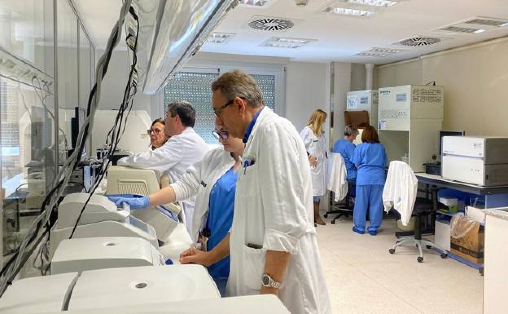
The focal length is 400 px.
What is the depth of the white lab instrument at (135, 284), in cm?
80.2
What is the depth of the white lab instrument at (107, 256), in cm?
101.4
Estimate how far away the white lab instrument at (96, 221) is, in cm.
134.8
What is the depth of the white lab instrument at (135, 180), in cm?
231.6
